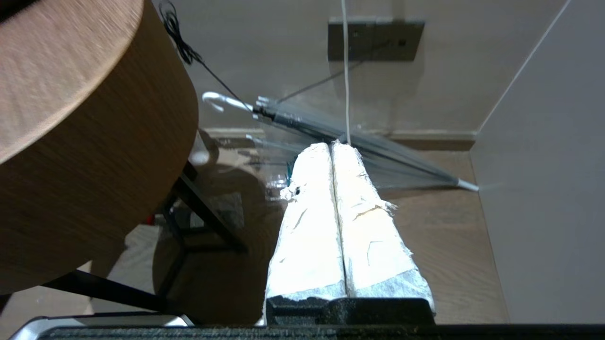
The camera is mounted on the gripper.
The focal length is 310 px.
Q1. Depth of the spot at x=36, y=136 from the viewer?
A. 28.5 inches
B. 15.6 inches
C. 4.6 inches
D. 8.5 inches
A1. D

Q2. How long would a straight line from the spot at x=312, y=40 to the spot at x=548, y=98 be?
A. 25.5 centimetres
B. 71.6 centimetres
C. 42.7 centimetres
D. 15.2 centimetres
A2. C

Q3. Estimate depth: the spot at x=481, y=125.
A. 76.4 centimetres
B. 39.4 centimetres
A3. A

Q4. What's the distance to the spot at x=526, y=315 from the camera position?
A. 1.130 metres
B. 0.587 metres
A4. B

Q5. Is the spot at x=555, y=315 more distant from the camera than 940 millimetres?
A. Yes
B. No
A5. B

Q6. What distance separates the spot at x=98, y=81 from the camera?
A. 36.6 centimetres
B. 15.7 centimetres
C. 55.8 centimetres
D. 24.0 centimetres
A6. D

